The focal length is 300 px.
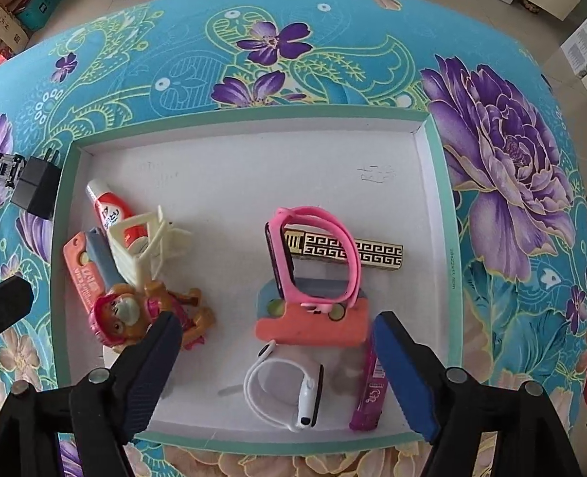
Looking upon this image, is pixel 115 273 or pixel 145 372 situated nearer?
pixel 145 372

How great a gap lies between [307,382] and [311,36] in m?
0.28

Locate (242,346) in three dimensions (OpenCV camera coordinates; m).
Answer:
(-0.034, 0.074, 0.192)

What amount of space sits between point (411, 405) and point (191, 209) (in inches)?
7.34

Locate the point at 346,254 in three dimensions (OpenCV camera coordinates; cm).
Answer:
(3.2, 1.0, 18.2)

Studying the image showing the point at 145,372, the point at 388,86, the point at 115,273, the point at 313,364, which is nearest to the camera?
the point at 145,372

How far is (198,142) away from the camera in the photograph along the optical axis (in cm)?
21.6

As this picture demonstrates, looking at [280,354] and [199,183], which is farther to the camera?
[199,183]

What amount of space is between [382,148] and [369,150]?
10 millimetres

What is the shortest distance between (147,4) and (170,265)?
316mm

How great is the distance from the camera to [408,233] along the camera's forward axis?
205mm

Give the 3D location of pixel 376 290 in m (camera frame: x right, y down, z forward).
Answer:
(0.058, 0.036, 0.199)

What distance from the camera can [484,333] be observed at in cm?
19.0

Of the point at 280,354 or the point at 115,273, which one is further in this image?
the point at 115,273

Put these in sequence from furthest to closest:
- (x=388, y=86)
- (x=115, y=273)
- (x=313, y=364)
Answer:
(x=388, y=86)
(x=115, y=273)
(x=313, y=364)

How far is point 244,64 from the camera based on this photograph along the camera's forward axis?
22.6 cm

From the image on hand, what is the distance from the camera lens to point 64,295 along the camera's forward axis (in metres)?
0.18

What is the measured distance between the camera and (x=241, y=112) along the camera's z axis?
0.19 meters

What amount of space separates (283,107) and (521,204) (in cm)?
21.8

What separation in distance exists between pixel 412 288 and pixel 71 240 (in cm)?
25.7

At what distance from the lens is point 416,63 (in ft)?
0.74

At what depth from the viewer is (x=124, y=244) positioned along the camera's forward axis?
6.77 inches

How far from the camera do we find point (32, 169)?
0.19 meters
